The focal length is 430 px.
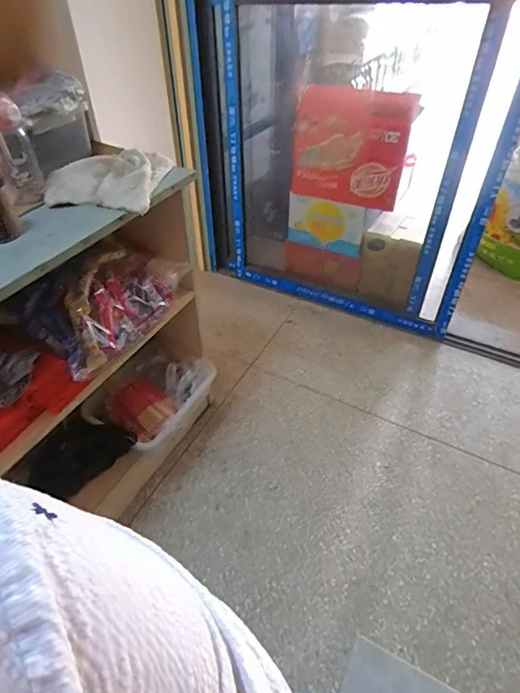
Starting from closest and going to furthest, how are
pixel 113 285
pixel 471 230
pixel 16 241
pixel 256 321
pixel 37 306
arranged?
pixel 16 241 < pixel 37 306 < pixel 113 285 < pixel 471 230 < pixel 256 321

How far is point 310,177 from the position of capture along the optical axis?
154.9cm

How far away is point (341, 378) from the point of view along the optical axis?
4.968 ft

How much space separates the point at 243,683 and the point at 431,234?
1.499 meters

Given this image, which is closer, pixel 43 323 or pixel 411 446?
pixel 43 323

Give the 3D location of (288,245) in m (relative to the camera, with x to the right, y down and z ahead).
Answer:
(0.116, -0.429, 1.801)

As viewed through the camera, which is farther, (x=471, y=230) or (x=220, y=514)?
(x=471, y=230)

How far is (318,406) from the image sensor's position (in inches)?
55.78

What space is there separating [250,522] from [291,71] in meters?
1.944

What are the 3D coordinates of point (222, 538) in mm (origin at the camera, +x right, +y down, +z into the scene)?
(-100, 498, 1123)

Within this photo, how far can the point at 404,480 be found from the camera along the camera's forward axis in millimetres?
1246

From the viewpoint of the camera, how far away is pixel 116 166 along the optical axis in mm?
863

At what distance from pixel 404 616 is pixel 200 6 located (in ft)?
6.278

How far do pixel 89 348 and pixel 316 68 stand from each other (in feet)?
6.117

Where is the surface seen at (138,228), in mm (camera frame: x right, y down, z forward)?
(-309, -298, 1050)

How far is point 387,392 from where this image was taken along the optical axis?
1.472 m

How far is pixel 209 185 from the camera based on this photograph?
1.964 m

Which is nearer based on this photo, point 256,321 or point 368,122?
point 368,122

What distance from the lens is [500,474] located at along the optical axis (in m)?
1.273

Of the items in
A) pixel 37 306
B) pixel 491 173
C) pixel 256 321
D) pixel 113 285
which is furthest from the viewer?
pixel 256 321

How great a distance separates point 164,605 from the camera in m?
0.170

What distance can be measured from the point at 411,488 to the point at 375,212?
961 millimetres

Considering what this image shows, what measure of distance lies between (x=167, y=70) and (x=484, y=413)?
1.816m
